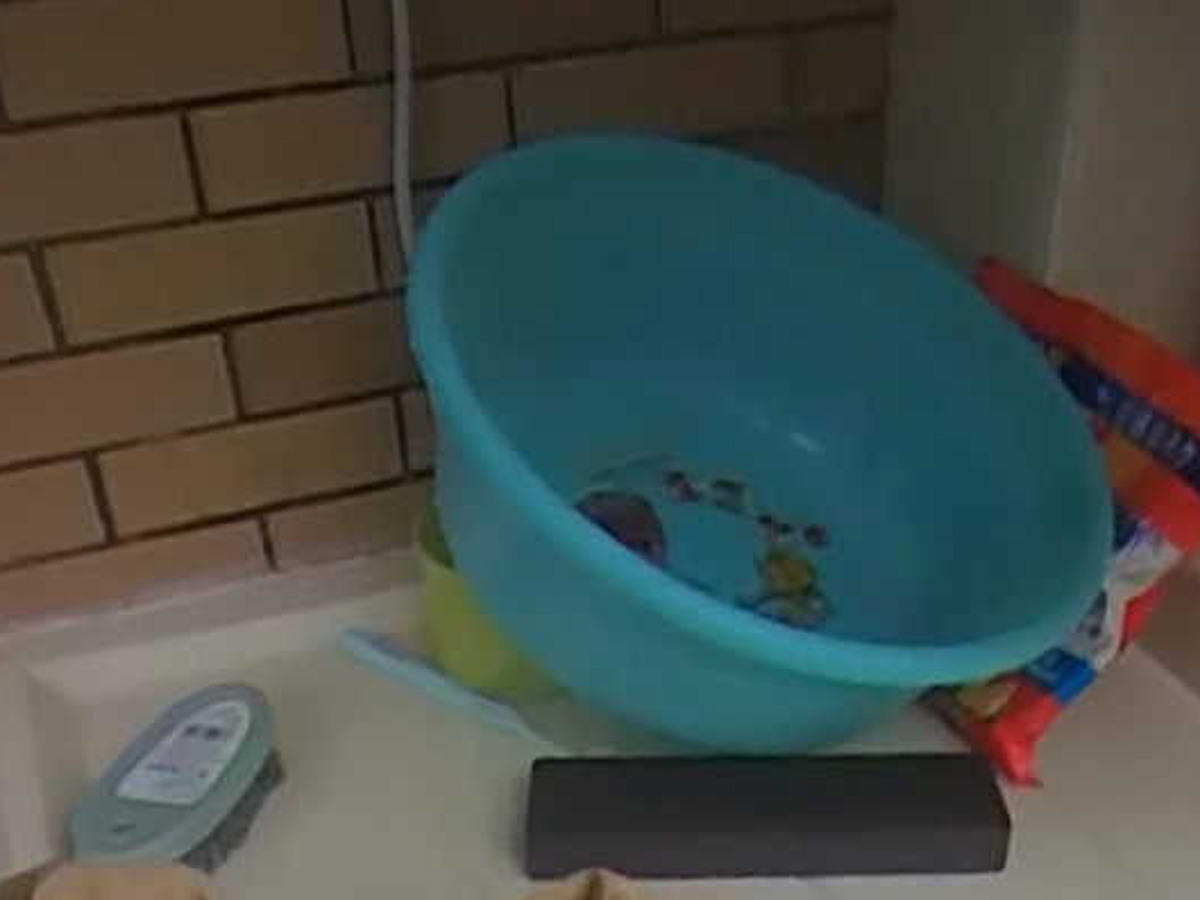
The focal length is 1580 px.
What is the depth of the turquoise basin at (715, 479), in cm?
71.6
